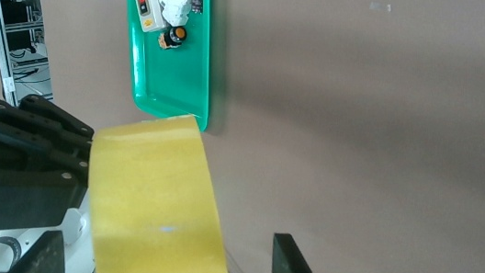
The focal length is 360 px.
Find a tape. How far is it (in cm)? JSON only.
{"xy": [161, 270], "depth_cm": 15.7}
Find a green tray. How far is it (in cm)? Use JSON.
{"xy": [171, 77], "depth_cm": 83.8}
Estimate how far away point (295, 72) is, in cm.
60.7
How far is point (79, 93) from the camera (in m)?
1.224
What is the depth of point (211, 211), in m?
0.165
